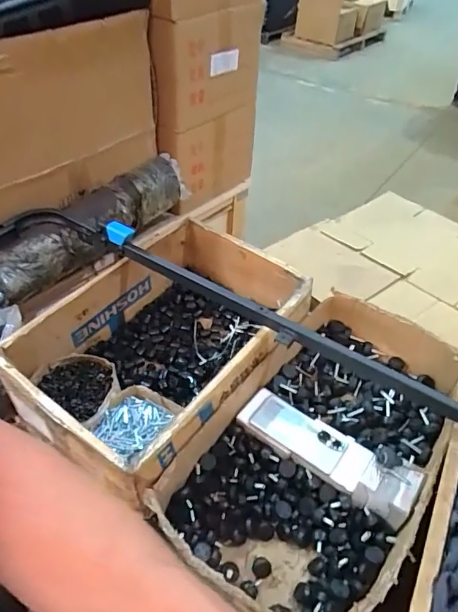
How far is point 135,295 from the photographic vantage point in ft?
3.368

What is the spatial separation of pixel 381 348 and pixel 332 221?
140.9 centimetres

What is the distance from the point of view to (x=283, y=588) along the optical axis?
0.682 m

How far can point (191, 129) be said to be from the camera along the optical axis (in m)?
1.280

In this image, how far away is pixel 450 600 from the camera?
0.537 metres

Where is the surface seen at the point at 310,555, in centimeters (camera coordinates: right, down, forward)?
(12.5, 38.4, 70.6)

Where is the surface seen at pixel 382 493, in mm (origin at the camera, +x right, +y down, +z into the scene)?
(231, 281, 689)

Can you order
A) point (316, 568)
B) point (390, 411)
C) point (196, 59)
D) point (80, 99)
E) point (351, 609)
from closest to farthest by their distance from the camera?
point (351, 609), point (316, 568), point (390, 411), point (80, 99), point (196, 59)

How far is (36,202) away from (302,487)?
82.8cm

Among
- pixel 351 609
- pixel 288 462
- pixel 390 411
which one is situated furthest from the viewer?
pixel 390 411

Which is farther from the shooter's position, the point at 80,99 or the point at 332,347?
the point at 80,99

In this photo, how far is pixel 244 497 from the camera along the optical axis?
2.478 feet

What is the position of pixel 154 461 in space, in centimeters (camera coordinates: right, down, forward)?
(-11.0, 22.9, 67.9)

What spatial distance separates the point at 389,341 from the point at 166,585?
2.440 feet

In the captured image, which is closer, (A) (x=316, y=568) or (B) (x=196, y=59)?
(A) (x=316, y=568)

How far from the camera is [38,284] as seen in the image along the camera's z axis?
0.966 meters

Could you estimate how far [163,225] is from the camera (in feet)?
4.452

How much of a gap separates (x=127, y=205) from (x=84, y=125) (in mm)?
199

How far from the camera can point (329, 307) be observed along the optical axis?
979 millimetres

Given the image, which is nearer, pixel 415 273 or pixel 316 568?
pixel 316 568

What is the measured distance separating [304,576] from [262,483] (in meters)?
0.145

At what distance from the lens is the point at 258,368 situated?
32.10 inches

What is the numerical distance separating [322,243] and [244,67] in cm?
101.3
